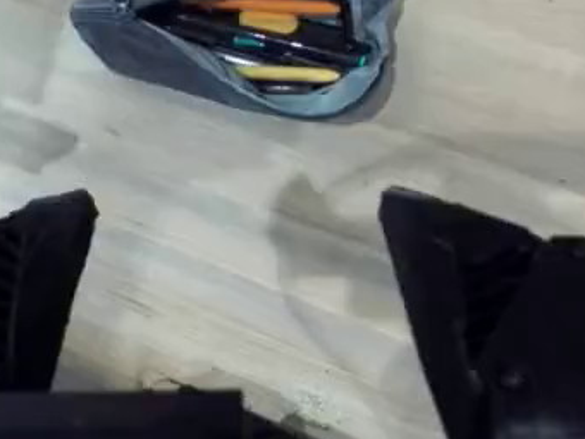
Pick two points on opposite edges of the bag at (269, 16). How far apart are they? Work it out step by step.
Real size ≈ 22.2 cm
Opposite edges: (71, 16), (394, 16)
Size in the image = 394 - 71 = 323 px
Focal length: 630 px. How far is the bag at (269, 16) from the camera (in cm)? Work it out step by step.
Distance = focal length * real size / size in the image = 630 * 22.2 / 323 = 43.3 cm
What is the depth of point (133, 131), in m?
0.50
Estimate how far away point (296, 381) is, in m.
0.48
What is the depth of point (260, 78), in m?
0.45
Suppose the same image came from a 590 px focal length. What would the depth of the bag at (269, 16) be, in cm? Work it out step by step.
Distance = focal length * real size / size in the image = 590 * 22.2 / 323 = 40.6 cm
